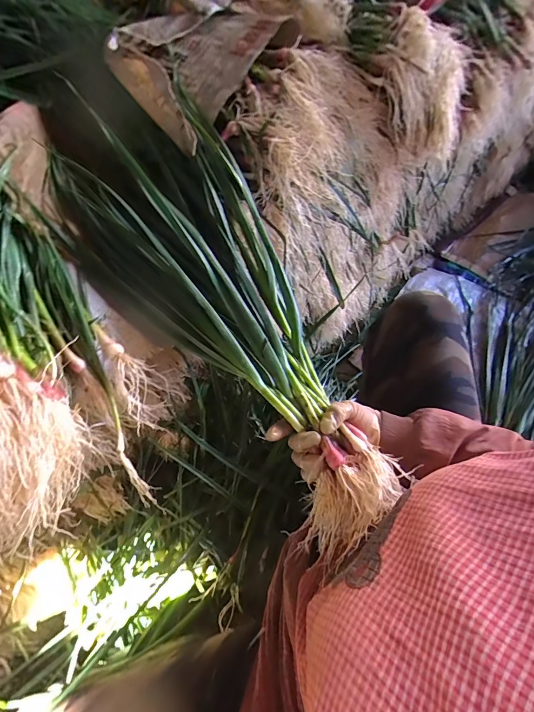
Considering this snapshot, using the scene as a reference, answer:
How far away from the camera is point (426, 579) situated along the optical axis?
22.4cm

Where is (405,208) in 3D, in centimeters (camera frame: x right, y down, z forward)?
(32.9, -34.9, 82.4)

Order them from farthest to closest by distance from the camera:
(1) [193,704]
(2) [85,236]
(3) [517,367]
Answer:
(3) [517,367]
(2) [85,236]
(1) [193,704]

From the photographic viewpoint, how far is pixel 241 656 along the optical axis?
0.403 metres

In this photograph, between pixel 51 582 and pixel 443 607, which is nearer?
pixel 443 607

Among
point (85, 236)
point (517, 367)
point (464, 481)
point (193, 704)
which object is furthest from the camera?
point (517, 367)

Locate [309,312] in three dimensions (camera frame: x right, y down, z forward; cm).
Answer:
(8.7, -8.9, 71.3)

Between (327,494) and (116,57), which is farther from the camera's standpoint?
(116,57)

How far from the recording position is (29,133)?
484mm

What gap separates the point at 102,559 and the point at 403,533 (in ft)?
1.473

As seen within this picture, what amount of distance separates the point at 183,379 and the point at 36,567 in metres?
0.315

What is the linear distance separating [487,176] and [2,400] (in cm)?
138.7

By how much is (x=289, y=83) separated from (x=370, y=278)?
454 mm

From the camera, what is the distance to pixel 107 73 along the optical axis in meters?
0.574

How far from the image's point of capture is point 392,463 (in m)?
0.367

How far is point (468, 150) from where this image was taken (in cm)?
73.3

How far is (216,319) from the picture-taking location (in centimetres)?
39.3

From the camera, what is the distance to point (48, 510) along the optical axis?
313 mm

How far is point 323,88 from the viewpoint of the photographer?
1.793 ft

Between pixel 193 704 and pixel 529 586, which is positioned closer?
pixel 529 586

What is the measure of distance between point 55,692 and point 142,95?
0.794m

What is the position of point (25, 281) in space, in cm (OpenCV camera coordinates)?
(-27.7, -8.5, 39.9)

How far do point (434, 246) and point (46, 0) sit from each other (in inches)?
44.85
